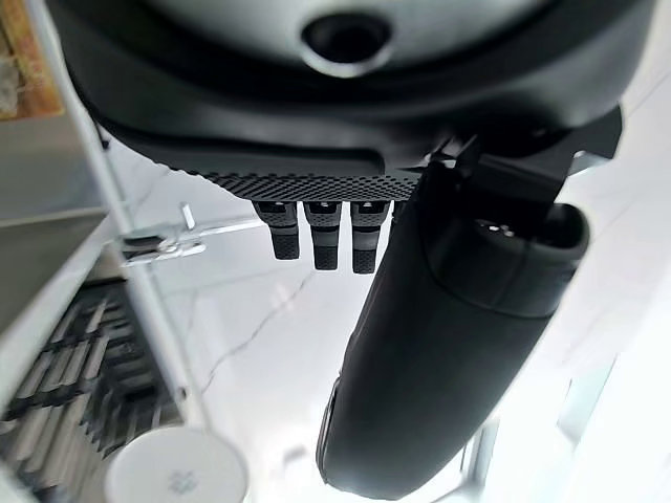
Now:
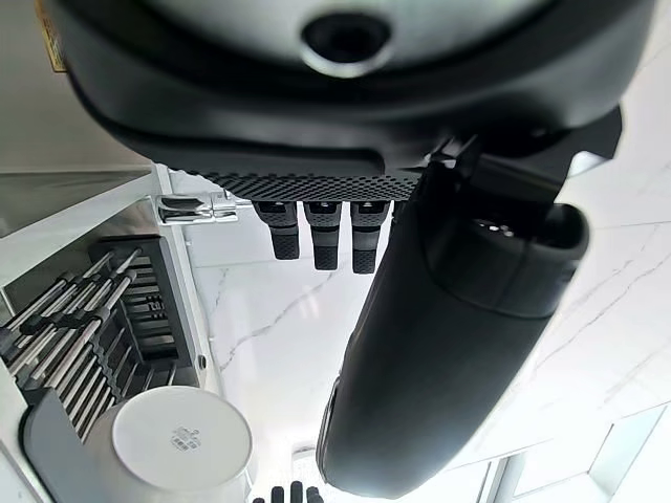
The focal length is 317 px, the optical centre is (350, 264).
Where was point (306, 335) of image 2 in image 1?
[285, 345]
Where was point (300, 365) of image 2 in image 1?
[282, 374]
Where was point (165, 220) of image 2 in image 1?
[129, 260]
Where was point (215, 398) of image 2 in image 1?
[204, 435]
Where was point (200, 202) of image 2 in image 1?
[162, 239]
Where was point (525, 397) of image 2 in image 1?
hidden
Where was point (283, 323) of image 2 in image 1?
[260, 337]
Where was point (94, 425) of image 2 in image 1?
[88, 486]
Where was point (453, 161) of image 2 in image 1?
on the gripper
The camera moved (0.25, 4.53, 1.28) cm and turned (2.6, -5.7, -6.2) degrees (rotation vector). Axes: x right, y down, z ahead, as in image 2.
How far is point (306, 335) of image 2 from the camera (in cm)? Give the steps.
In image 1: (285, 345)
Lens distortion: small
Corrected for the turn = (285, 345) rotated by (-2.6, 5.7, 6.2) degrees = (308, 353)
Disparity in y = 353 − 335 = 18 px
Pixels from centre = 353 − 264 = 89 px
Depth = (focal length × move down − pixels from centre × move ahead) ÷ disparity = (317 × 4.53 − 89 × 1.28) ÷ 18 = (1436.01 − 113.92) ÷ 18 = 1322.09 ÷ 18 = 73.4 cm
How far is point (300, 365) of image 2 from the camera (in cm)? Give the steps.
In image 1: (282, 374)
Lens distortion: small
Corrected for the turn = (282, 374) rotated by (-2.6, 5.7, 6.2) degrees = (301, 382)
Disparity in y = 382 − 365 = 17 px
Pixels from centre = 382 − 264 = 118 px
Depth = (focal length × move down − pixels from centre × move ahead) ÷ disparity = (317 × 4.53 − 118 × 1.28) ÷ 17 = (1436.01 − 151.04) ÷ 17 = 1284.97 ÷ 17 = 75.6 cm
